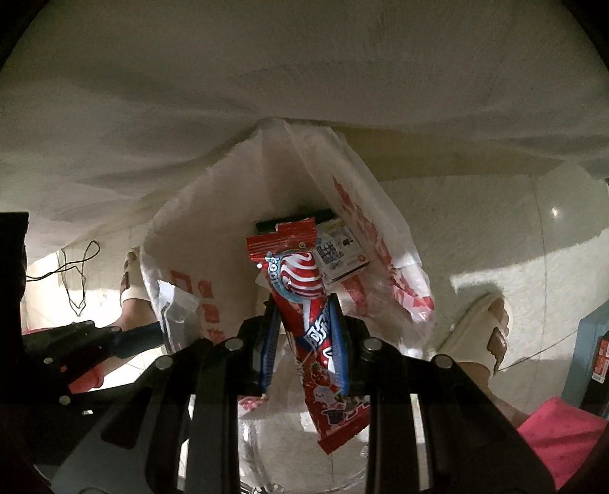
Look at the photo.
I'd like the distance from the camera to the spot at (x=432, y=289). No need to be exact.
0.35 m.
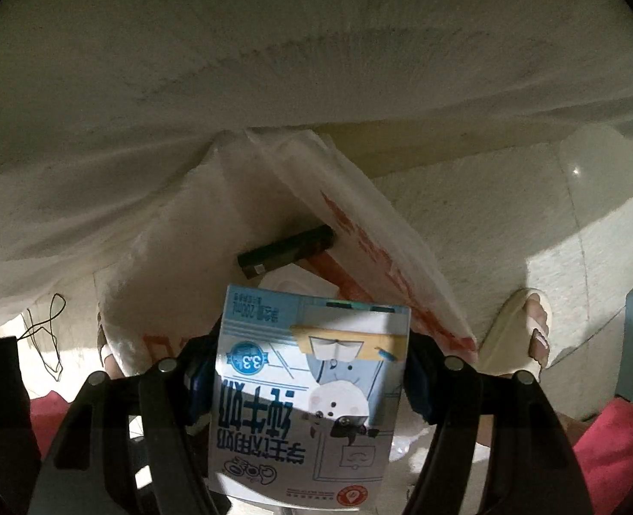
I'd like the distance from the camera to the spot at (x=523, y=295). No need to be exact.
0.31 m.
